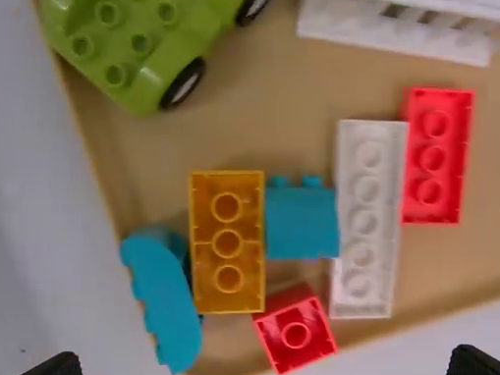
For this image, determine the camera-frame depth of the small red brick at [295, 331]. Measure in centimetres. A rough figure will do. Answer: 19
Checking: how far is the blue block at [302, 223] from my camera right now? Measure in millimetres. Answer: 165
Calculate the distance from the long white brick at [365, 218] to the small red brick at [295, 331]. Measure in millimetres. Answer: 65
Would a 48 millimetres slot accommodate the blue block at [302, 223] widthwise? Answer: yep
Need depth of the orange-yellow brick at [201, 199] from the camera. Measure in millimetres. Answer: 169
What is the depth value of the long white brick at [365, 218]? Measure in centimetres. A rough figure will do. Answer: 18
